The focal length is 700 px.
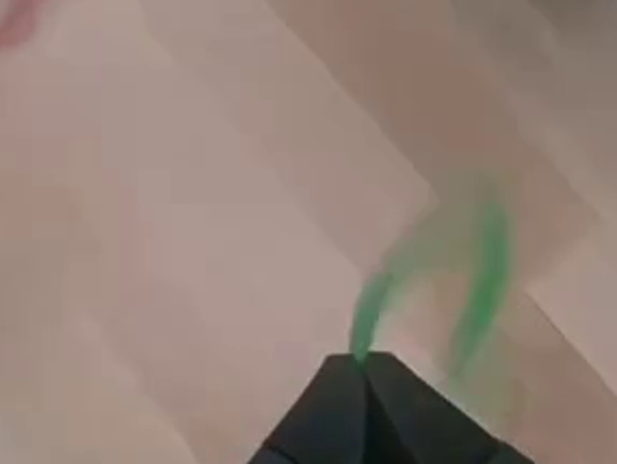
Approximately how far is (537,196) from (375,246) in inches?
2.87

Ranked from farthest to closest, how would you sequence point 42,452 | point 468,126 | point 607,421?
1. point 468,126
2. point 607,421
3. point 42,452

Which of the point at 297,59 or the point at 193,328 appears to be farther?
the point at 297,59

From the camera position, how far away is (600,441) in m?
0.271

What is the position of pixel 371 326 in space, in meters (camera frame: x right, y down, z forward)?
(0.024, 0.037, 0.277)

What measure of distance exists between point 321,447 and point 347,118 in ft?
0.786

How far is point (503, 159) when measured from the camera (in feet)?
0.997

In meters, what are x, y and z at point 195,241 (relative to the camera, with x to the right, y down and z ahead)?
(-0.045, 0.004, 0.281)

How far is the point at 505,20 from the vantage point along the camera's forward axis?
12.78 inches

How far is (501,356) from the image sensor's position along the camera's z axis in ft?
0.911

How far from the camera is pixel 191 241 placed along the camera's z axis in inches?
11.04

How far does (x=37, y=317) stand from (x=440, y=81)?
194 millimetres

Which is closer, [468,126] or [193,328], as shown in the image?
[193,328]

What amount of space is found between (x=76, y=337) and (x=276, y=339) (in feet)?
0.251

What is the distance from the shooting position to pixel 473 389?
27.3 cm

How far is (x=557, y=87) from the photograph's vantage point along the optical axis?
31.7 centimetres

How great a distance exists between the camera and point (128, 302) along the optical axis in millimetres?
271

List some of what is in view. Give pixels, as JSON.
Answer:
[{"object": "green rubber band", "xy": [436, 282]}]
